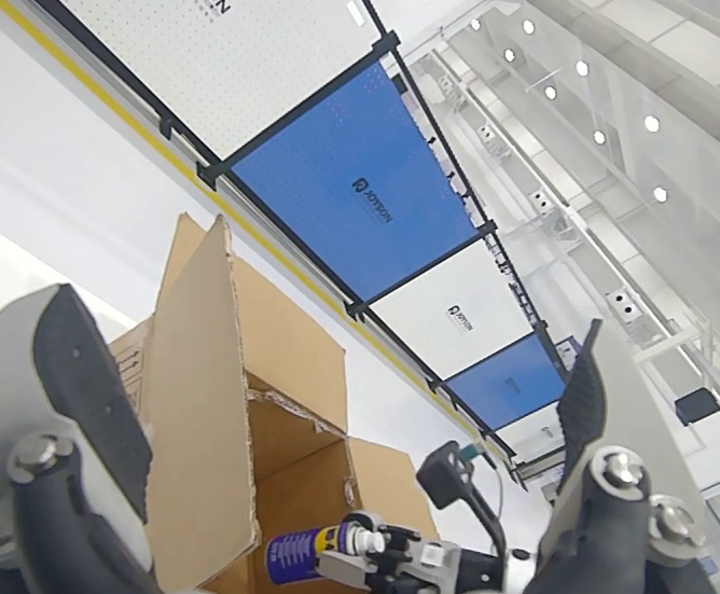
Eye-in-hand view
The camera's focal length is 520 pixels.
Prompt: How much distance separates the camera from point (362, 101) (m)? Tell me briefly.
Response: 2.76 m or so.

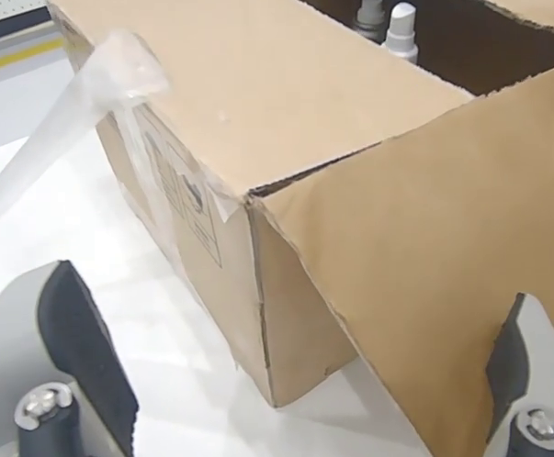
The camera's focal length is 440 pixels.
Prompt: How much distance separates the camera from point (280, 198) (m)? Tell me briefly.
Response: 0.14 m or so.

